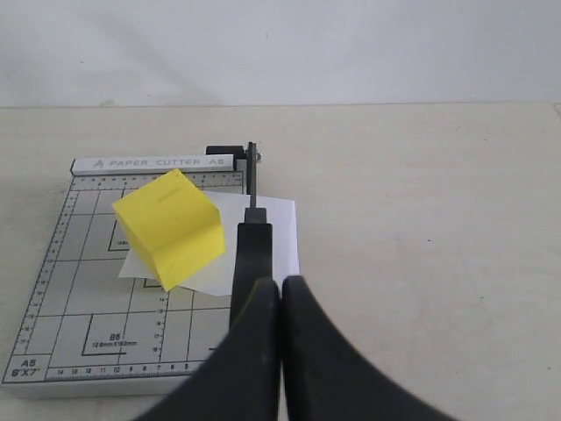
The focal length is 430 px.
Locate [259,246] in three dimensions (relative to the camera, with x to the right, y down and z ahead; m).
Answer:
(-0.010, 0.029, 0.228)

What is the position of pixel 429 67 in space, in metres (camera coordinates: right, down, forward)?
(0.188, -0.155, 0.544)

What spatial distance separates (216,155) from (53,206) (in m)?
0.184

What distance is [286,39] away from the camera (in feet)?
1.662

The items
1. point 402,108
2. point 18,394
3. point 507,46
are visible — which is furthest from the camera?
point 402,108

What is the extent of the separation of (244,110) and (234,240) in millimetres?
246

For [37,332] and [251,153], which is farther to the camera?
[251,153]

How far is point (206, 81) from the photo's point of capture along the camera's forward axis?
1.815ft

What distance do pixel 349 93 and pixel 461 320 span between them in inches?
12.47

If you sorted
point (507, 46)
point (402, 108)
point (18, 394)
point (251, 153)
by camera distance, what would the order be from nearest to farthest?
point (18, 394)
point (251, 153)
point (507, 46)
point (402, 108)

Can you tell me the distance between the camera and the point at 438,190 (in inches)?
19.04

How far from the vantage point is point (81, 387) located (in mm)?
317

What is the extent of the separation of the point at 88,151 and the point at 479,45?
1.589 ft

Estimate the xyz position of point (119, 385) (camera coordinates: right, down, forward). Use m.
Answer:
(-0.116, 0.141, 0.318)

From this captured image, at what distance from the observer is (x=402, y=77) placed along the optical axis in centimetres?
55.4

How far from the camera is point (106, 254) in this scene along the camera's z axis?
1.262 ft

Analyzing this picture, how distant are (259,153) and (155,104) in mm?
193

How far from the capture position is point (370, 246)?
1.419 feet

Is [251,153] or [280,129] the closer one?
[251,153]

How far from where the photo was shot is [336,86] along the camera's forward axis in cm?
56.4

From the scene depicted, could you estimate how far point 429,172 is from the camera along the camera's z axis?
503 millimetres

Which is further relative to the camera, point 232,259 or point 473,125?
point 473,125

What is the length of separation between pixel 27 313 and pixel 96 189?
0.135 m
